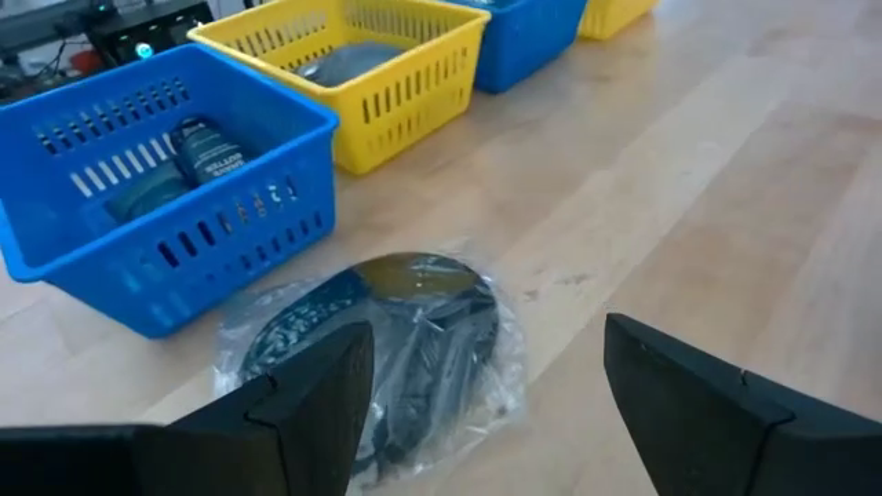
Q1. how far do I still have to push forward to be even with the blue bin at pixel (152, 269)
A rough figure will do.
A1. 5 centimetres.

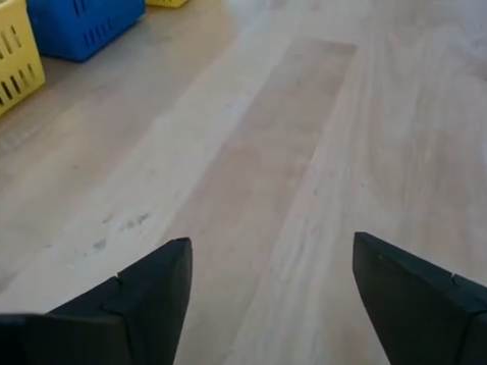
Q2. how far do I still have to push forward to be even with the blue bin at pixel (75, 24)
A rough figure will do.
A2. 15 centimetres.

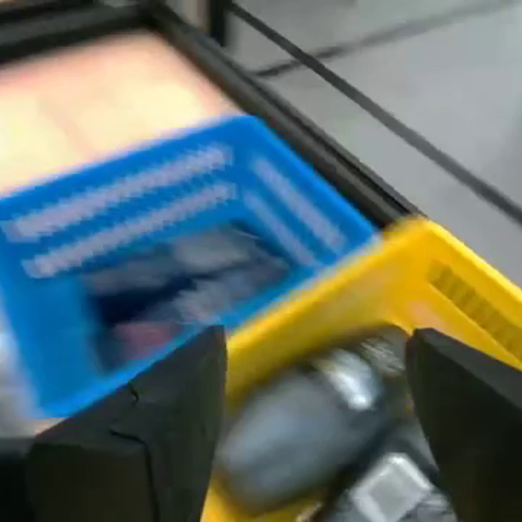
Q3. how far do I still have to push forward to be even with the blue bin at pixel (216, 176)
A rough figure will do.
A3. 16 centimetres.

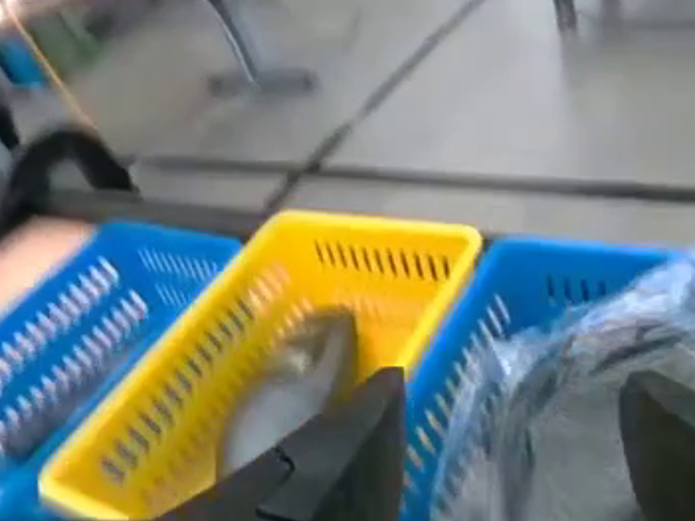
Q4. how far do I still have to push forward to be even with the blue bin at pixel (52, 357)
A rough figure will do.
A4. 19 centimetres.

